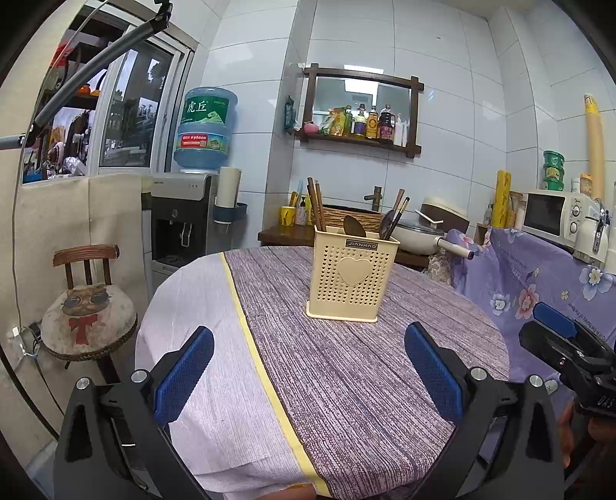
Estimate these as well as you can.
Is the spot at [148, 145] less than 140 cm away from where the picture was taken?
yep
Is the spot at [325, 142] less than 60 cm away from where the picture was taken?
nope
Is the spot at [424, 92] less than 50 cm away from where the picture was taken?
nope
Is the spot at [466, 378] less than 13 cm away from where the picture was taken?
yep
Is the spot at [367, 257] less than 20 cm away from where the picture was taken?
nope
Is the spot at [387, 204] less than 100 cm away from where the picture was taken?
nope
